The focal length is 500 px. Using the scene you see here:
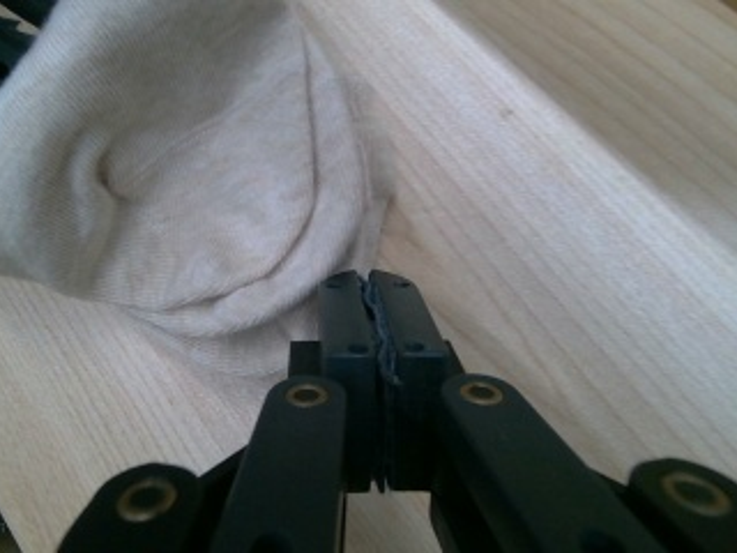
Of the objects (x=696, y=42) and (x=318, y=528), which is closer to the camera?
(x=318, y=528)

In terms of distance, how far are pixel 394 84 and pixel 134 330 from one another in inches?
3.59

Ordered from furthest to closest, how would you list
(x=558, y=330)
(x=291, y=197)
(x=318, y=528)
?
(x=558, y=330)
(x=291, y=197)
(x=318, y=528)

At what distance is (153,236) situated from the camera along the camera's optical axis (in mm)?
107

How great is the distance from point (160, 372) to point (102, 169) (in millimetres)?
51

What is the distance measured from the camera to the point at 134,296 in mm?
102

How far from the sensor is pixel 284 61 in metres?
0.095

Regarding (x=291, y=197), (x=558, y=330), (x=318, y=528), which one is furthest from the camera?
(x=558, y=330)

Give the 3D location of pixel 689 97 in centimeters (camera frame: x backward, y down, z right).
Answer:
(-12.3, -4.1, 7.4)

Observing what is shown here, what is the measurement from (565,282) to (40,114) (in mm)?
111

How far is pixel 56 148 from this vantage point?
0.278ft

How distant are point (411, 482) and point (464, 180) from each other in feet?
0.253

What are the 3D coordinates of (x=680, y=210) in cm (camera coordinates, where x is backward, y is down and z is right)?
(-11.8, -1.5, 6.9)

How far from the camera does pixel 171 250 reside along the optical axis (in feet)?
0.351

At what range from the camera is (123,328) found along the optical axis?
12.2 cm

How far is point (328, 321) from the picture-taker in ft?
0.242

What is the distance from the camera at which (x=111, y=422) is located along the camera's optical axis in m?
0.118

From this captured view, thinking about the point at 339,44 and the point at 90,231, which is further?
the point at 339,44

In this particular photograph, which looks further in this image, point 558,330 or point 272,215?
point 558,330

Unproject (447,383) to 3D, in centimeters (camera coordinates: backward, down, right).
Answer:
(-6.2, 1.3, 0.9)

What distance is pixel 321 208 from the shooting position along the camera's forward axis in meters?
0.094

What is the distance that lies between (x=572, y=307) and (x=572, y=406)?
2.1cm

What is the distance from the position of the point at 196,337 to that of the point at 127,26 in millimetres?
61
